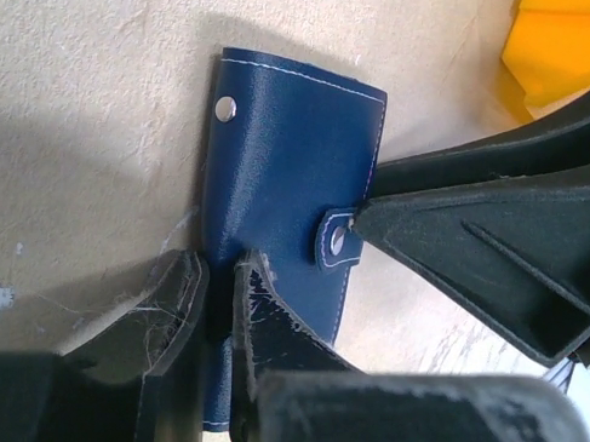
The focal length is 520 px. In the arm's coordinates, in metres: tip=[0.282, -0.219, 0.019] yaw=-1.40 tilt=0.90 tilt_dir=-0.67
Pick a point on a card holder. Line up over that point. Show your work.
Card holder: at (279, 184)
Where the gripper would land: (194, 249)
Offset right in the picture ≈ 0.017 m
Offset up in the picture ≈ 0.021 m
Picture right, in the arm's axes = (cos(yaw), sin(yaw)) = (cos(-1.40), sin(-1.40)) = (0.170, -0.985)
Picture up, in the arm's axes = (-sin(yaw), cos(yaw)) = (0.985, 0.170)
Move = offset right * picture right + offset up * picture up = 0.017 * (0.170, -0.985) + 0.021 * (0.985, 0.170) = (0.024, -0.013) m
Goal = tip + move = (0.282, -0.219) + (0.024, -0.013) = (0.306, -0.232) m
Distance to move = sqrt(0.024^2 + (-0.013)^2) = 0.027 m
Lined up to begin with (within 0.02 m)? 0.027 >= 0.02, so no
